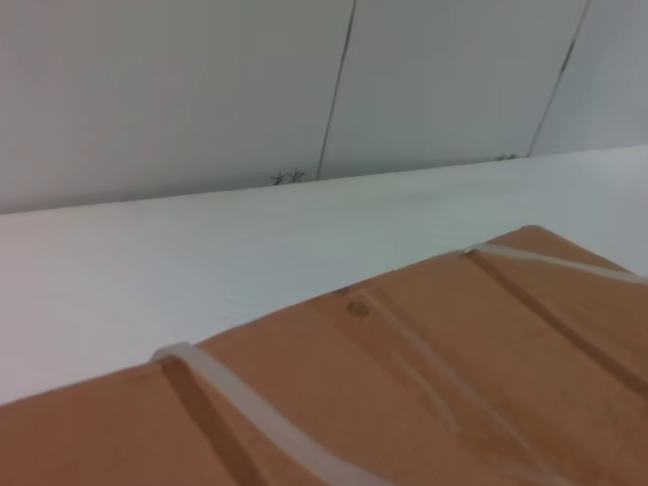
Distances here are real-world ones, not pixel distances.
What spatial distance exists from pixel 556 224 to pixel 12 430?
0.51 meters

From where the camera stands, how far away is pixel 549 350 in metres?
0.44

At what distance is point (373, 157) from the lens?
2.162 feet

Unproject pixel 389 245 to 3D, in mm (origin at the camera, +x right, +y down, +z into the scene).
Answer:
(54, 2, 539)

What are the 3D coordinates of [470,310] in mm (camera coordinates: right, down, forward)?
(104, 48, 466)

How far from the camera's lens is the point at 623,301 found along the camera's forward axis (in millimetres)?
519

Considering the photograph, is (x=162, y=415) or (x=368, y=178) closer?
(x=162, y=415)

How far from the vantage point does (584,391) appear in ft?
1.35

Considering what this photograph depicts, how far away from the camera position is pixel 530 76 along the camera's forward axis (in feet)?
2.36

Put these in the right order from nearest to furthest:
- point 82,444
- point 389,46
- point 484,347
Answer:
point 82,444
point 484,347
point 389,46

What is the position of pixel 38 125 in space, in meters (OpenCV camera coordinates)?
(-0.204, -0.085, 0.469)

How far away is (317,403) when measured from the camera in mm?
354

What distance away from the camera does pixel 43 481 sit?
284 mm

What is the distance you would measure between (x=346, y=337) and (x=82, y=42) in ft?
0.90

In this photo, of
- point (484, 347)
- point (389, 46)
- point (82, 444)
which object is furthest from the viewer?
point (389, 46)

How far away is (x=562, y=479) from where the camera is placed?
344 mm

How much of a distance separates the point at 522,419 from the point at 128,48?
1.201 ft

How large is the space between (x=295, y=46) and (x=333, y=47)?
3.8cm

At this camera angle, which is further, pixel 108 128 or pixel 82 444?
pixel 108 128

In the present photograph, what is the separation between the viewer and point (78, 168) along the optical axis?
1.650 ft

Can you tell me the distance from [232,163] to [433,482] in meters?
0.34

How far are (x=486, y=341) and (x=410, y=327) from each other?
0.170ft

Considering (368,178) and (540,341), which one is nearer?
(540,341)
